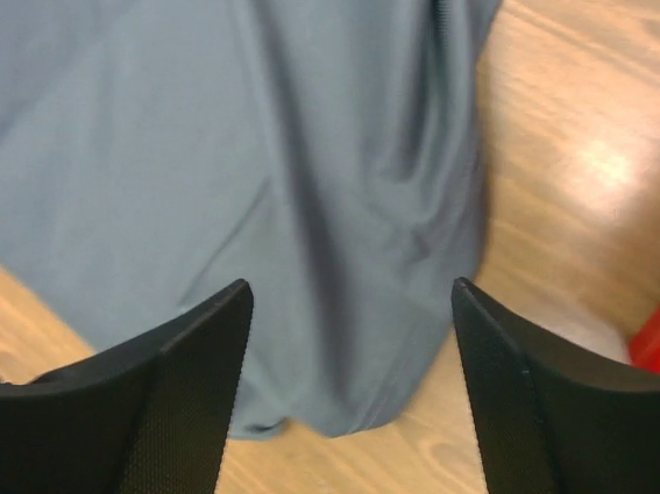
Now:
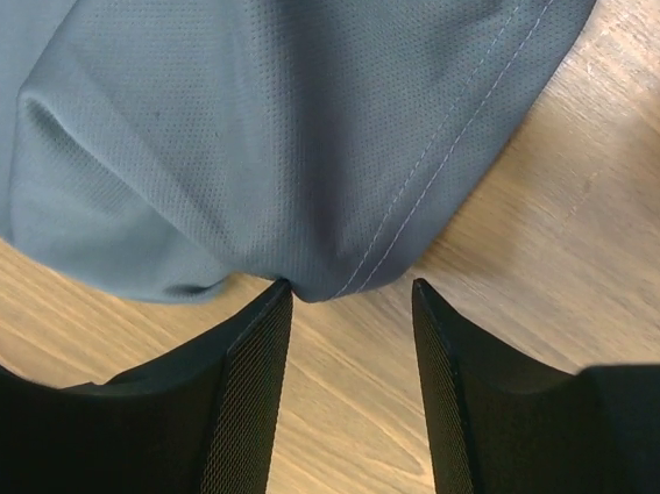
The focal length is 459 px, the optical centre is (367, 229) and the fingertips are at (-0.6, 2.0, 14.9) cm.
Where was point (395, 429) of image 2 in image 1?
out of view
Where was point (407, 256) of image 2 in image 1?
[398, 404]
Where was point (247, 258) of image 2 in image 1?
[293, 404]
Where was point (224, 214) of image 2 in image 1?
[282, 376]
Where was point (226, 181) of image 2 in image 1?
[281, 354]
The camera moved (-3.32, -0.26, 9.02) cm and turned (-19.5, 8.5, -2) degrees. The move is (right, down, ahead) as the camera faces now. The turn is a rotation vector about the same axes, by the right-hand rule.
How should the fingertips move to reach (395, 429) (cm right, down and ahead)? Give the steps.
In image 1: out of view, so can't triangulate
Depth: about 19.8 cm
Right of the camera = (x - centre x) * depth / focal length = (395 - 367) * 19.8 / 459 = 1.2 cm
Down from the camera = (y - centre y) * depth / focal length = (429 - 229) * 19.8 / 459 = 8.6 cm
Offset = (right, down, depth) - fingertips = (1.2, 8.6, 19.8) - (-0.6, 2.0, 14.9) = (1.8, 6.6, 4.9) cm
Between the fingers? no
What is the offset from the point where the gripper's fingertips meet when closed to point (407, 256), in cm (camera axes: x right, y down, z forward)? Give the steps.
In image 1: (398, 404)
Lens distortion: small
Without the rotation = (398, 404) rotated by (19.5, -8.5, 2) degrees = (326, 240)
Disparity in x = 326 - 407 = -81 px
Pixels from centre = 326 - 367 = -41 px
Depth = (focal length * move right - pixels from centre * move ahead) / disparity = (459 * (-3.32) - (-41) * 9.02) / (-81) = (-1523.88 - (-369.82)) / (-81) = -1154.06 / (-81) = 14.2 cm
Right of the camera = (x - centre x) * depth / focal length = (407 - 367) * 14.2 / 459 = 1.2 cm
Down from the camera = (y - centre y) * depth / focal length = (256 - 229) * 14.2 / 459 = 0.8 cm
Offset = (right, down, depth) - fingertips = (1.2, 0.8, 14.2) - (-0.6, 2.0, 14.9) = (1.8, -1.2, -0.7) cm
Between the fingers? maybe
